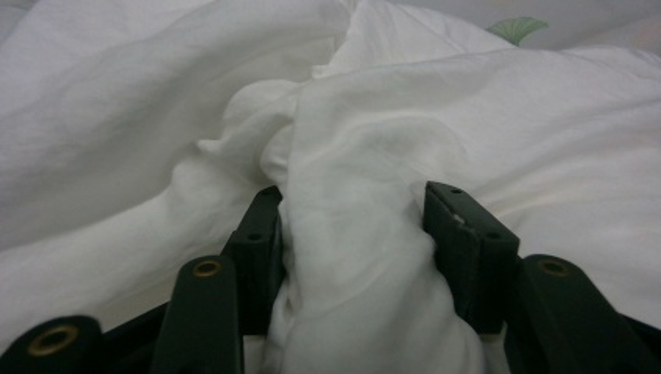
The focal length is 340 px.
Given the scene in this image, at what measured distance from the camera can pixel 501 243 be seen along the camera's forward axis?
68 mm

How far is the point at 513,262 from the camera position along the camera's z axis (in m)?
0.069

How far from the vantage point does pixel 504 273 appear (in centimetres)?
7.0
